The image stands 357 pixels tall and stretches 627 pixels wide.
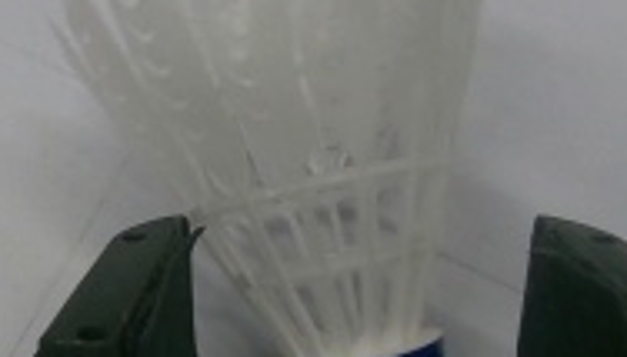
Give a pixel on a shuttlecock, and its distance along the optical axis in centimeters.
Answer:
(348, 221), 8.3 centimeters

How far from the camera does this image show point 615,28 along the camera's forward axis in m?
0.15

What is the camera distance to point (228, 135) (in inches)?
3.19

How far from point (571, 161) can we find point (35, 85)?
0.10 meters

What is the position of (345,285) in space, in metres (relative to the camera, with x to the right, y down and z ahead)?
(0.004, 0.013, 0.085)

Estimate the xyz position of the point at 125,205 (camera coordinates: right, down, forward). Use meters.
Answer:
(-0.033, 0.005, 0.128)

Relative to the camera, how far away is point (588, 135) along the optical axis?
139mm

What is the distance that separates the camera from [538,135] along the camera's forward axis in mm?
138

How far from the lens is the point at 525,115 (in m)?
0.14

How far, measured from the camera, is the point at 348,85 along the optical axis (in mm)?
79

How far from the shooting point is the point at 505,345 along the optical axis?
124 mm

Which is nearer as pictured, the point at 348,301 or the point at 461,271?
the point at 348,301

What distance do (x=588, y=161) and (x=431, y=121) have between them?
0.219 ft

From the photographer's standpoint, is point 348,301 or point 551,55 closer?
point 348,301

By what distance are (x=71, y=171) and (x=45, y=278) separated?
2.0cm

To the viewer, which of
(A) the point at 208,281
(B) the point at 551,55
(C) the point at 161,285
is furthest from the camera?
(B) the point at 551,55

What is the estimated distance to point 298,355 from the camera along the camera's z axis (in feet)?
0.32
